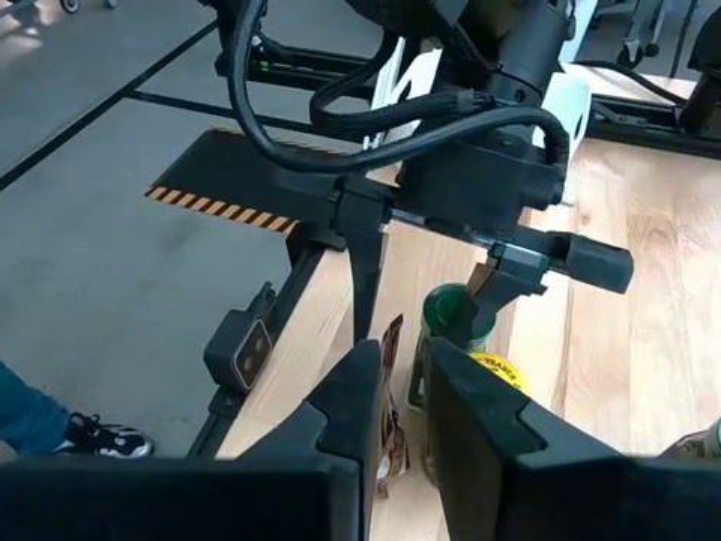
Operator: From this vantage point, how far off is point [478, 206]? Round it. Tell me briefly.
Robot: Somewhere near 23 cm.
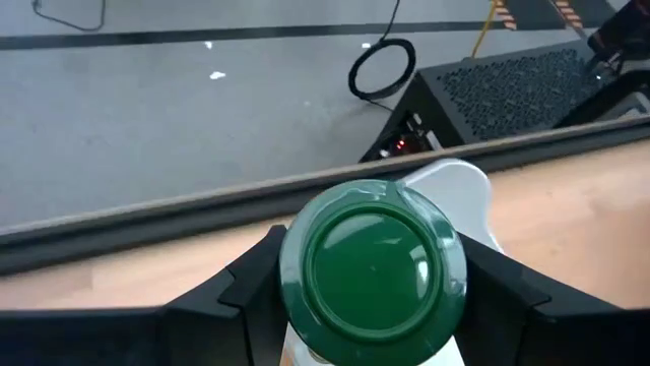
Operator: From this vantage point, how far off is point [417, 63]? Round it. Tell me briefly.
Robot: Somewhere near 162 cm.
